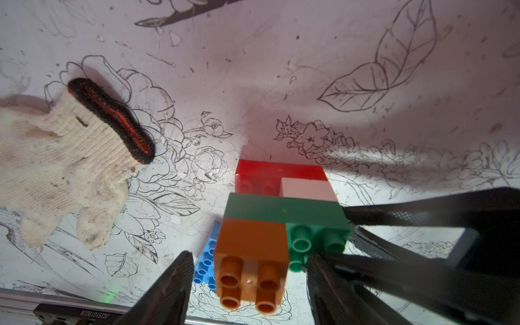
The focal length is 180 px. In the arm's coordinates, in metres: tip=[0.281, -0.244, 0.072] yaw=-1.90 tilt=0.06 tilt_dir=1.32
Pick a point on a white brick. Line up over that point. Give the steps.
White brick: pixel (306, 189)
Going straight down, the gripper lands at: (251, 262)
Gap right in the picture ≈ 0.032 m
Gap up in the picture ≈ 0.021 m
Picture right, in the arm's axes = (cos(yaw), sin(yaw)) = (cos(-1.90), sin(-1.90)) = (-0.323, -0.946)
Picture up, in the arm's axes = (-sin(yaw), cos(yaw)) = (0.946, -0.323)
Move = gap right * picture right + gap up * picture up = 0.032 * (-0.323, -0.946) + 0.021 * (0.946, -0.323) = (0.010, -0.037) m
Goal = tip + move = (0.281, -0.244) + (0.010, -0.037) = (0.291, -0.281) m
Distance to move = sqrt(0.010^2 + (-0.037)^2) = 0.038 m
Lined up before the move (within 0.02 m)? 0.038 >= 0.02, so no
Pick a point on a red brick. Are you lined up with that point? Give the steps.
Red brick: pixel (278, 171)
Going straight down, the gripper lands at: (251, 262)
Gap right in the picture ≈ 0.016 m
Gap up in the picture ≈ 0.022 m
Picture right, in the arm's axes = (cos(yaw), sin(yaw)) = (cos(-1.90), sin(-1.90)) = (-0.323, -0.946)
Picture up, in the arm's axes = (-sin(yaw), cos(yaw)) = (0.946, -0.323)
Move = gap right * picture right + gap up * picture up = 0.016 * (-0.323, -0.946) + 0.022 * (0.946, -0.323) = (0.016, -0.022) m
Goal = tip + move = (0.281, -0.244) + (0.016, -0.022) = (0.297, -0.266) m
Distance to move = sqrt(0.016^2 + (-0.022)^2) = 0.027 m
Lined up (within 0.02 m)? 0.027 >= 0.02, so no
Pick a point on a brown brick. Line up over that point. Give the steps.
Brown brick: pixel (250, 244)
Going straight down, the gripper lands at: (251, 262)
Gap right in the picture ≈ 0.000 m
Gap up in the picture ≈ 0.022 m
Picture right, in the arm's axes = (cos(yaw), sin(yaw)) = (cos(-1.90), sin(-1.90)) = (-0.323, -0.946)
Picture up, in the arm's axes = (-sin(yaw), cos(yaw)) = (0.946, -0.323)
Move = gap right * picture right + gap up * picture up = 0.000 * (-0.323, -0.946) + 0.022 * (0.946, -0.323) = (0.021, -0.007) m
Goal = tip + move = (0.281, -0.244) + (0.021, -0.007) = (0.302, -0.251) m
Distance to move = sqrt(0.021^2 + (-0.007)^2) = 0.022 m
Lined up before the move (within 0.02 m)? 0.022 >= 0.02, so no
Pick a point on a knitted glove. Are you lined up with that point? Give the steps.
Knitted glove: pixel (65, 158)
Going straight down, the gripper lands at: (251, 262)
Gap right in the picture ≈ -0.149 m
Gap up in the picture ≈ 0.026 m
Picture right, in the arm's axes = (cos(yaw), sin(yaw)) = (cos(-1.90), sin(-1.90)) = (-0.323, -0.946)
Picture up, in the arm's axes = (-sin(yaw), cos(yaw)) = (0.946, -0.323)
Move = gap right * picture right + gap up * picture up = -0.149 * (-0.323, -0.946) + 0.026 * (0.946, -0.323) = (0.073, 0.133) m
Goal = tip + move = (0.281, -0.244) + (0.073, 0.133) = (0.354, -0.111) m
Distance to move = sqrt(0.073^2 + 0.133^2) = 0.152 m
Lined up (within 0.02 m)? 0.152 >= 0.02, so no
